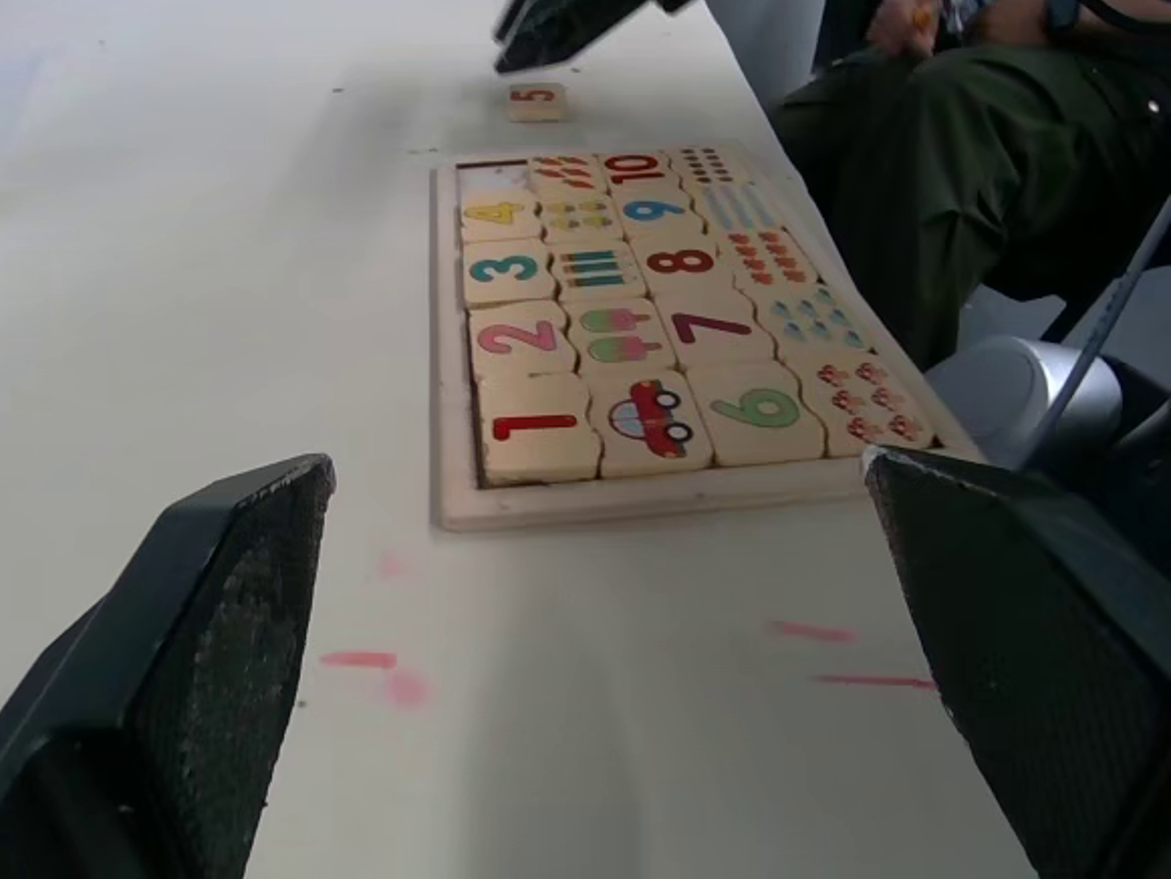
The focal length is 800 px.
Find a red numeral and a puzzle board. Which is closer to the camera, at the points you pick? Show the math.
Red numeral: at (518, 424), depth ≈ 19.9 cm
Puzzle board: at (654, 349), depth ≈ 22.1 cm
Compare the depths: 19.9 < 22.1
Closer: red numeral
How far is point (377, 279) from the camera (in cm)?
26.4
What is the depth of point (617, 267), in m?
0.26
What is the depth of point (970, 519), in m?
0.08
